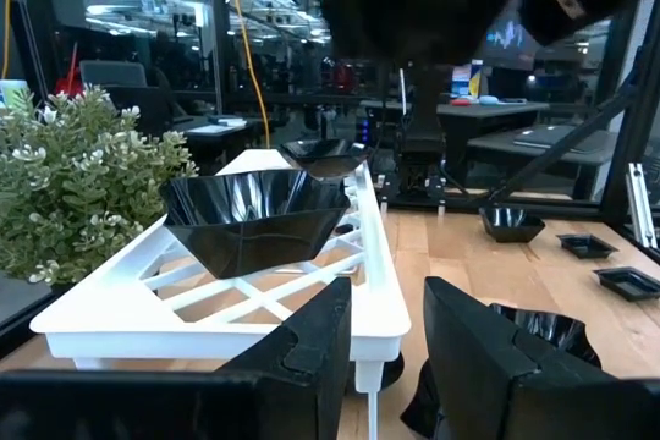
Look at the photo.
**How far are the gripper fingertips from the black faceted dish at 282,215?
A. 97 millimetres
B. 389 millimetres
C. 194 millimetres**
A

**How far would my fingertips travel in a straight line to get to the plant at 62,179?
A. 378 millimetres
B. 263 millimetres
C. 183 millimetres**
B

